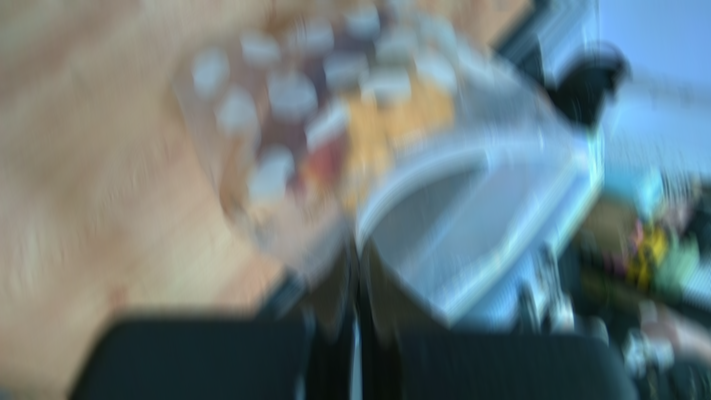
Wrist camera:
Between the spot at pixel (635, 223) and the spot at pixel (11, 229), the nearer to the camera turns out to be the spot at pixel (11, 229).
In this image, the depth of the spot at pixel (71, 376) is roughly 0.29 metres.
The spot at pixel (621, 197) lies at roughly 3.08 metres from the camera.
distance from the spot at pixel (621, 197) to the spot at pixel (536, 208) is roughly 3.59 metres
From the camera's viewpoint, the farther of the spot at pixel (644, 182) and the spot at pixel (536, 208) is the spot at pixel (644, 182).
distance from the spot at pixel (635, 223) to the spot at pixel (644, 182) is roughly 0.38 metres
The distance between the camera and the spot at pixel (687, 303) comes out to 3.33 metres.
